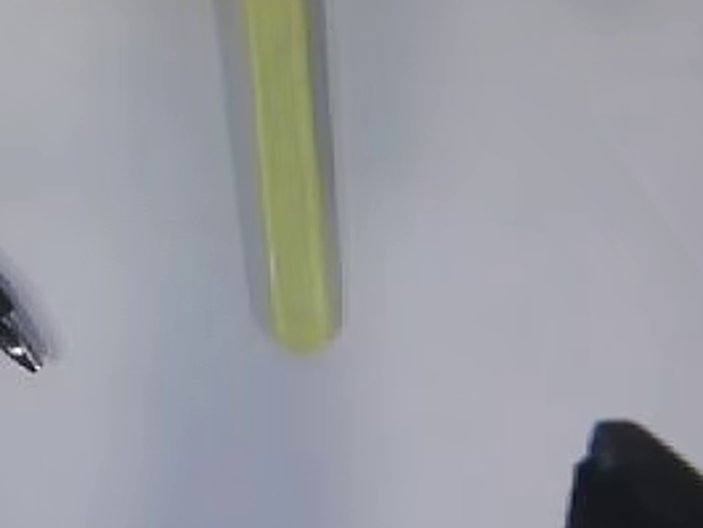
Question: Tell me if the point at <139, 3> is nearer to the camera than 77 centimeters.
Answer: Yes.

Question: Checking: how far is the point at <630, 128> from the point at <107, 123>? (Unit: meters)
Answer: 0.129

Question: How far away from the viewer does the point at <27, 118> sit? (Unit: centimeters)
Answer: 32.8

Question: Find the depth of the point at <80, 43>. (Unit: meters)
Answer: 0.324

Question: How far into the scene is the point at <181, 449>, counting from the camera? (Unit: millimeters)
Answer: 339

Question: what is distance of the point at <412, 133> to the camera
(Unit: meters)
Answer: 0.321

